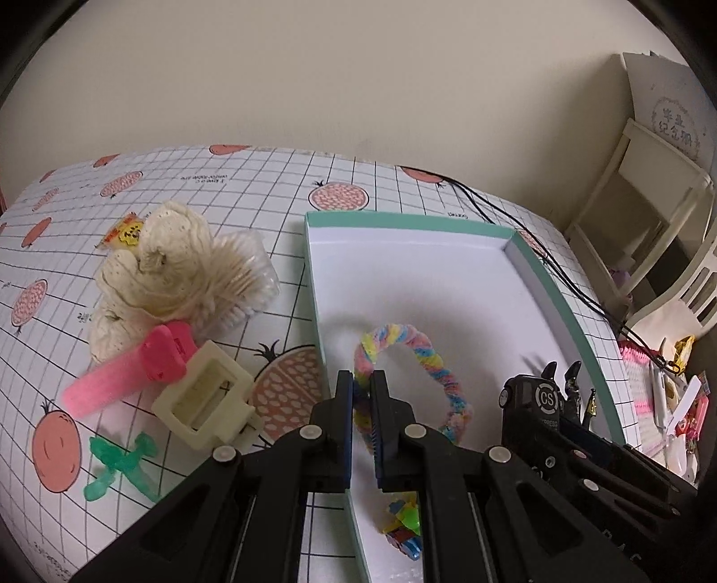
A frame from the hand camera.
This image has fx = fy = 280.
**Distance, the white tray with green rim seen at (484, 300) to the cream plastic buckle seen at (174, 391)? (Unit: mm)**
236 mm

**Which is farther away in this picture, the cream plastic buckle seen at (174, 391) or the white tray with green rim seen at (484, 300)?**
the white tray with green rim

